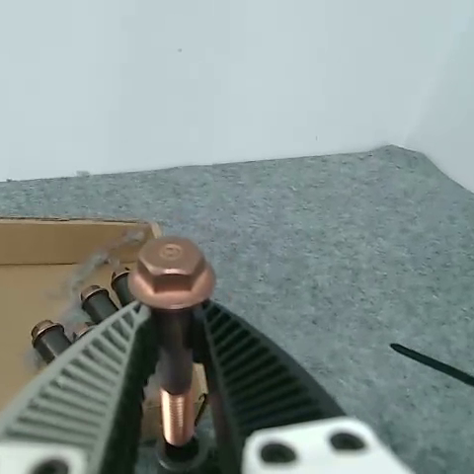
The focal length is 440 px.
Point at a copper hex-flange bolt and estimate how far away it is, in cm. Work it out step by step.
Position in the image: (171, 276)
Edges: (169, 309), (175, 237)
Apparent size = sqrt((175 - 169)**2 + (309 - 237)**2) = 72 px
Real size ~ 1.8 cm
Depth = focal length * real size / apparent size = 440 * 1.8 / 72 = 11.0 cm
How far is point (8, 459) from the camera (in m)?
0.07
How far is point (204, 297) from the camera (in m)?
0.11
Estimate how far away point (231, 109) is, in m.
0.48
